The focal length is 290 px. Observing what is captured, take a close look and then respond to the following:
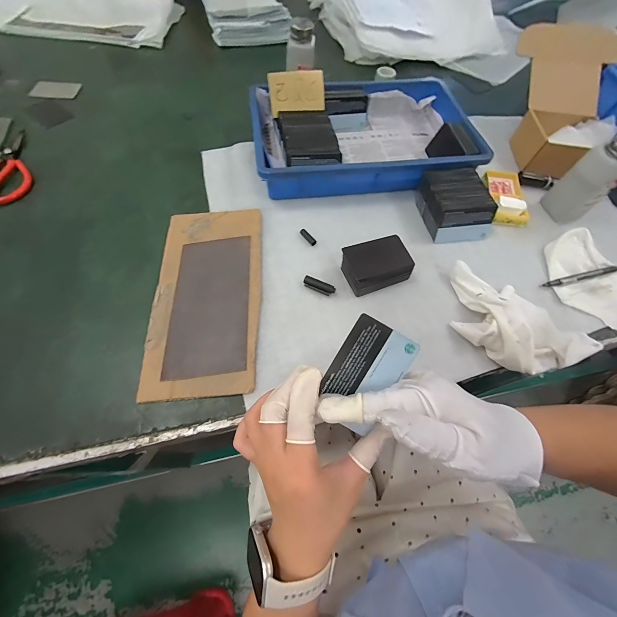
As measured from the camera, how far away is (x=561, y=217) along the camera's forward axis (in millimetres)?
480

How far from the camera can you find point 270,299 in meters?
0.390

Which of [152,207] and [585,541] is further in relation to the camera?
[585,541]

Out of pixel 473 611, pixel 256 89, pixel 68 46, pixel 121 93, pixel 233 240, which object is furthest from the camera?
pixel 68 46

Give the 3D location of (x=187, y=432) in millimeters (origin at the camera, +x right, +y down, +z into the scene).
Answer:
(-131, 135, 317)

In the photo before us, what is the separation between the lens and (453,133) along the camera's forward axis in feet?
1.580

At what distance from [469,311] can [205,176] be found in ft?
1.531

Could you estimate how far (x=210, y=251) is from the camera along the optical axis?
418 millimetres

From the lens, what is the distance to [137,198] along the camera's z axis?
456 millimetres

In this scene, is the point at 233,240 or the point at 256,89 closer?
the point at 233,240

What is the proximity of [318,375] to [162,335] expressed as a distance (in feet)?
0.742

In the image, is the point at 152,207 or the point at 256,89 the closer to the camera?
the point at 152,207

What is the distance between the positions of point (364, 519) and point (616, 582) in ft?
0.844

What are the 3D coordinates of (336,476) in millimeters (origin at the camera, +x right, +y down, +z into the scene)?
(20, 121, 210)

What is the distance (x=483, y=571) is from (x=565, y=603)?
0.150 feet

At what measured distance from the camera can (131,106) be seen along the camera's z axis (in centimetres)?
56.5

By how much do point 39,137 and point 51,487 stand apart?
862 millimetres

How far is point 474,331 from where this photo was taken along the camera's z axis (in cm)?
36.0

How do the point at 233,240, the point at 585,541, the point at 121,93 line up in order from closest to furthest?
the point at 233,240 < the point at 121,93 < the point at 585,541

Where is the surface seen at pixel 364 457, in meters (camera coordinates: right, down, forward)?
(0.043, 0.114, 0.225)

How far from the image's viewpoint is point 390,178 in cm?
47.0

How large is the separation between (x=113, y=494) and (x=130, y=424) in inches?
32.58

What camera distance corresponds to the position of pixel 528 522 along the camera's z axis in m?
0.942
